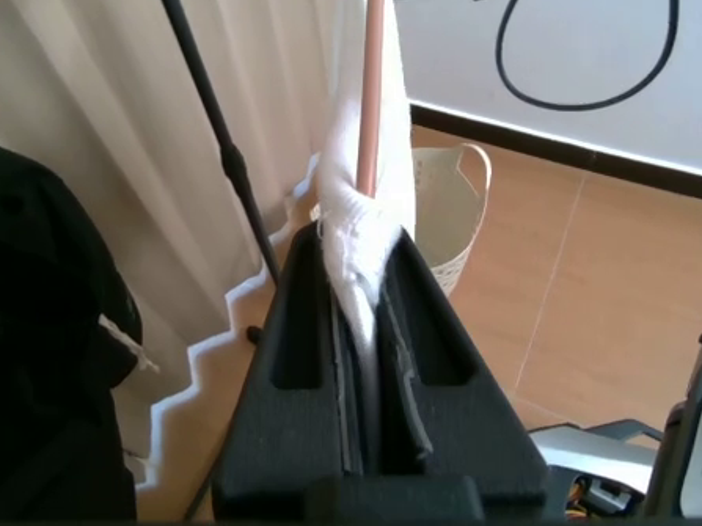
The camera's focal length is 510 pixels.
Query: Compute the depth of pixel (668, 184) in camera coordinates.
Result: 5.2 feet
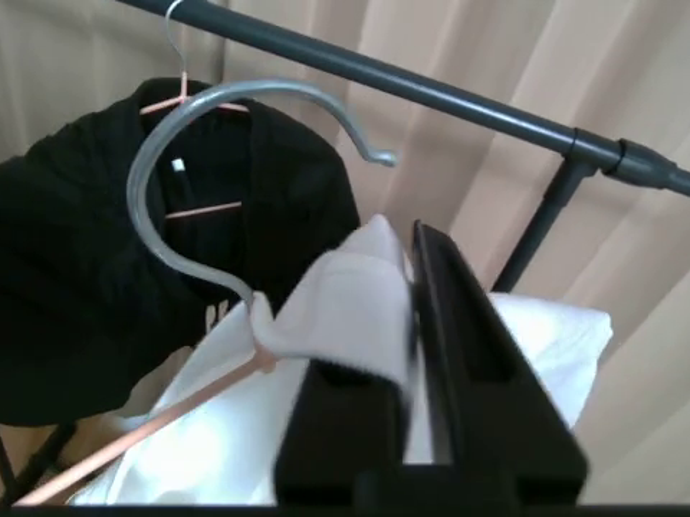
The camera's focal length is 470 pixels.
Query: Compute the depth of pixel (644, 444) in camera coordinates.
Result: 3.1 feet
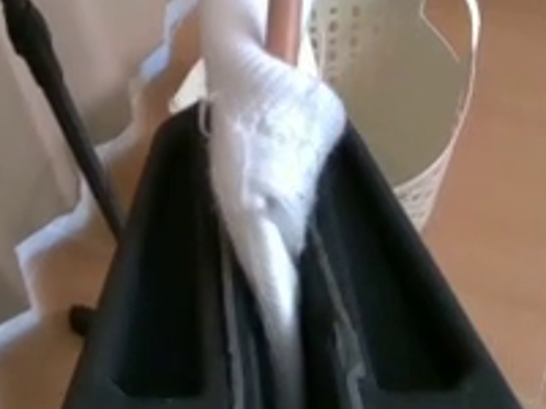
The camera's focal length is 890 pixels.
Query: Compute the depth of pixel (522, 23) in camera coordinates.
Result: 5.6 feet
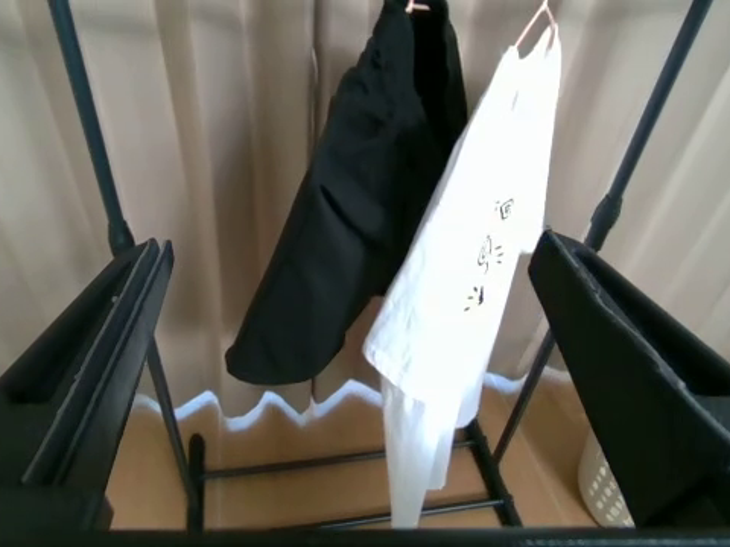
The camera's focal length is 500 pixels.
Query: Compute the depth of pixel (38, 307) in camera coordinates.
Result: 3.1 feet
